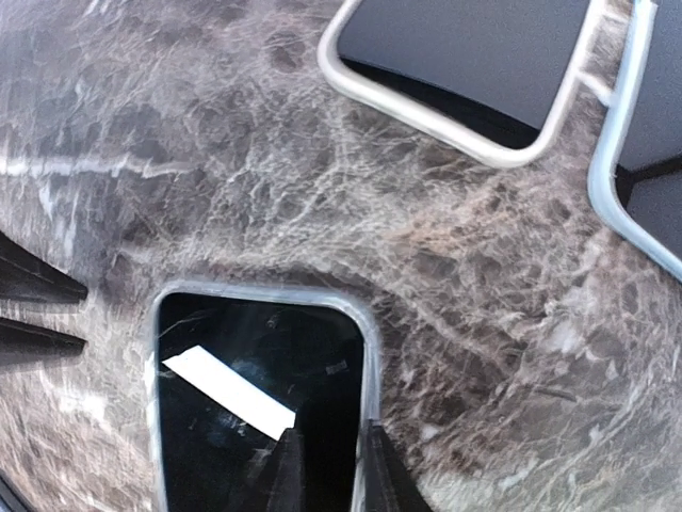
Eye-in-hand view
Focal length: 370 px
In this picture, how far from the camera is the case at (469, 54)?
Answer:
9.2 centimeters.
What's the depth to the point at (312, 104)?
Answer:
11.2 centimeters.
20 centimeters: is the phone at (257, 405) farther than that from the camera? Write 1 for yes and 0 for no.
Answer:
0
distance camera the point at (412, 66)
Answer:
9.6 centimeters.
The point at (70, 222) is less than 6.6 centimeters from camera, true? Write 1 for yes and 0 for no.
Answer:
0
